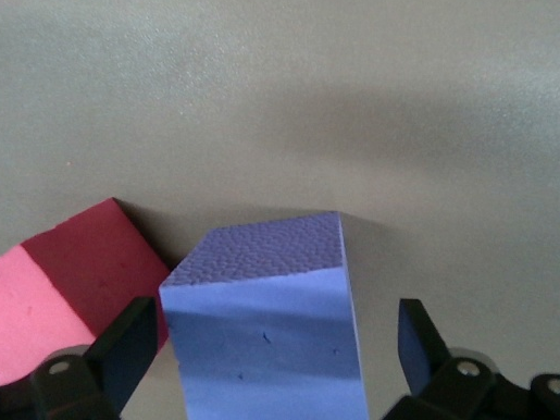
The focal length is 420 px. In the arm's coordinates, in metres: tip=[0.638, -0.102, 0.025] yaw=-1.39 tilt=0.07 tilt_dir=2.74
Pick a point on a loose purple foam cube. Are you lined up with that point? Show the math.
Loose purple foam cube: at (262, 333)
Going straight down, the gripper lands at: (277, 322)
Error right in the image ≈ -0.001 m
Error up in the image ≈ 0.012 m (as if seen from straight overhead; perspective puts the point's pixel below the landing spot)
Image right, in the arm's axes = (cos(yaw), sin(yaw)) = (cos(-1.39), sin(-1.39)) = (0.180, -0.984)
Image up, in the arm's axes = (-sin(yaw), cos(yaw)) = (0.984, 0.180)
Move = error right × image right + error up × image up = -0.001 × (0.180, -0.984) + 0.012 × (0.984, 0.180) = (0.012, 0.003) m
Target = tip + move = (0.638, -0.102) + (0.012, 0.003) = (0.650, -0.099) m
Distance to move = √(0.012² + 0.003²) = 0.012 m
Lined up (within 0.02 m)? 0.012 < 0.02, so yes
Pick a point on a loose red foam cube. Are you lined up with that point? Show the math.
Loose red foam cube: at (61, 284)
Going straight down, the gripper lands at: (277, 322)
Error right in the image ≈ -0.067 m
Error up in the image ≈ 0.028 m
Image right, in the arm's axes = (cos(yaw), sin(yaw)) = (cos(-1.39), sin(-1.39)) = (0.180, -0.984)
Image up, in the arm's axes = (-sin(yaw), cos(yaw)) = (0.984, 0.180)
Move = error right × image right + error up × image up = -0.067 × (0.180, -0.984) + 0.028 × (0.984, 0.180) = (0.015, 0.071) m
Target = tip + move = (0.638, -0.102) + (0.015, 0.071) = (0.653, -0.031) m
Distance to move = √(0.015² + 0.071²) = 0.073 m
Lined up (within 0.02 m)? 0.073 ≥ 0.02, so no
